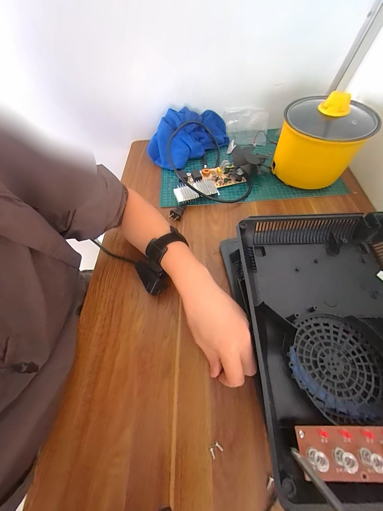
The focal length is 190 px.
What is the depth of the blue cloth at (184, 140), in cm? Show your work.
Edge pixels: (149, 142), (229, 142)
Actual size ≈ 21.6 cm
Size in pixels = 229 - 149 = 80 px
Depth = focal length · actual size / size in pixels = 190 · 21.6 / 80 = 51.3 cm
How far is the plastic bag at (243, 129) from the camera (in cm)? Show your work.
Edge pixels: (223, 118), (268, 118)
Actual size ≈ 13.1 cm
Size in pixels = 268 - 223 = 45 px
Depth = focal length · actual size / size in pixels = 190 · 13.1 / 45 = 55.3 cm
